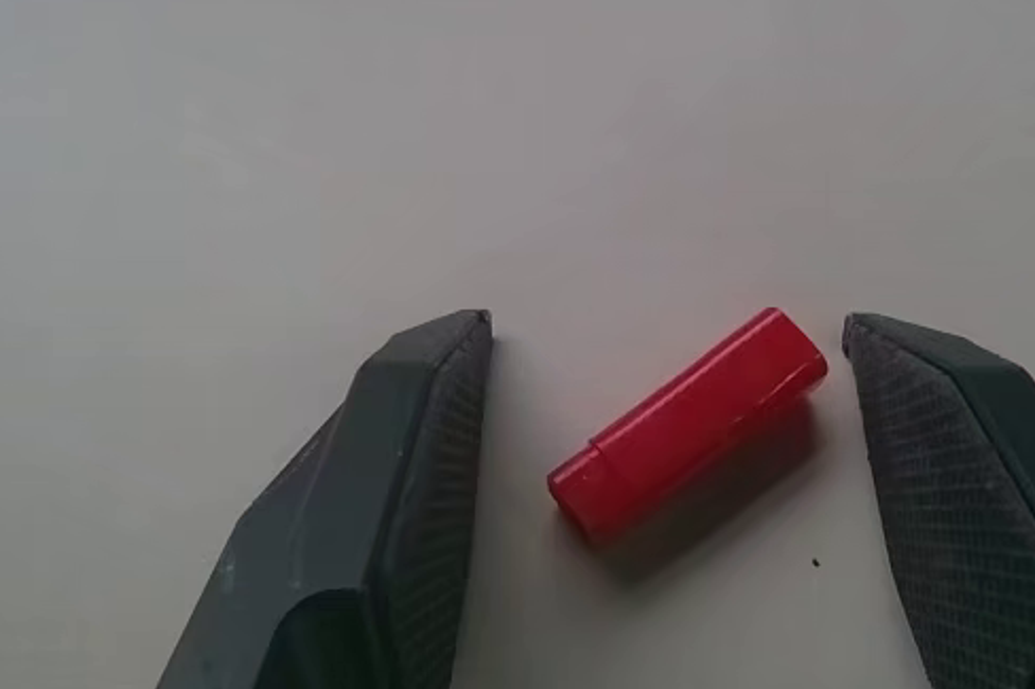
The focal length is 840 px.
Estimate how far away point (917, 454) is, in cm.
8.2
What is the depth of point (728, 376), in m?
0.090
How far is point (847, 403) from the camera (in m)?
0.100
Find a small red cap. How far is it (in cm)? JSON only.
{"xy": [688, 420], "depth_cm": 8.9}
